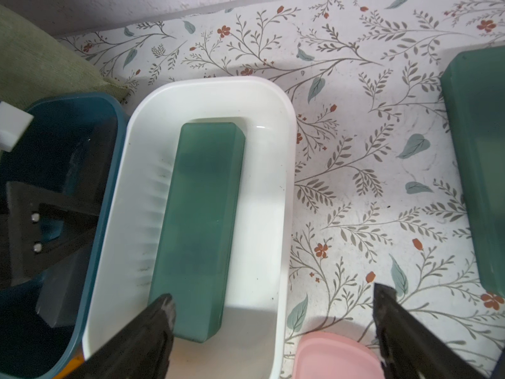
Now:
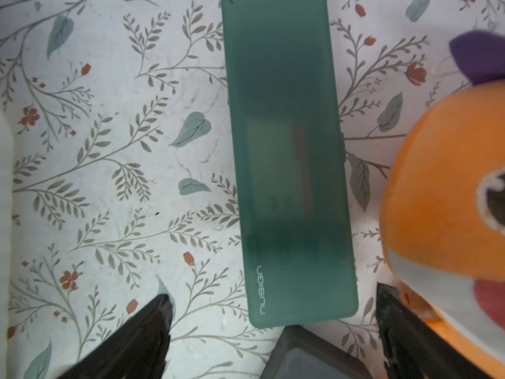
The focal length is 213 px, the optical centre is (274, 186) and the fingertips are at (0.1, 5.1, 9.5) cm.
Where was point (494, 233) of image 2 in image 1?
out of view
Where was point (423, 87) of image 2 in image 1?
out of view
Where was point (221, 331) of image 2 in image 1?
[451, 310]
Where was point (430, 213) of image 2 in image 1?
out of view
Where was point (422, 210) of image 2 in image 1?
out of view
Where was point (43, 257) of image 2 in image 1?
[303, 231]
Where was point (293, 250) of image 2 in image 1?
out of view
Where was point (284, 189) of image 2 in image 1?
out of view
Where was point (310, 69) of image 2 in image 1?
out of view
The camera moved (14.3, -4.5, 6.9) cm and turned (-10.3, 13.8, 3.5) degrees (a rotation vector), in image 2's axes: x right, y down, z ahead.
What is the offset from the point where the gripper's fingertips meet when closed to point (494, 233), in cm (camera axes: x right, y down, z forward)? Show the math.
Same point in image 1: out of view, so can't triangulate
Depth by eye ≈ 7.8 cm
Right of the camera = (x - centre x) · depth / focal length = (494 - 274) · 7.8 / 213 = 8.1 cm
Down from the camera = (y - centre y) · depth / focal length = (233 - 186) · 7.8 / 213 = 1.7 cm
From the fingertips = (right, down, depth) - fingertips = (8.1, 1.7, 7.8) - (0.1, 5.1, 9.5) = (8.0, -3.4, -1.7) cm
If I closed now, would that point be between the fingertips? no
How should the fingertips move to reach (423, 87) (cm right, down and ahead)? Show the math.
Same point in image 1: out of view, so can't triangulate
Depth by eye ≈ 16.3 cm
Right of the camera ≈ 11.5 cm
Down from the camera ≈ -7.1 cm
From the fingertips = (right, down, depth) - fingertips = (11.5, -7.1, 16.3) - (0.1, 5.1, 9.5) = (11.4, -12.2, 6.8) cm
If I closed now, would that point be between the fingertips? no
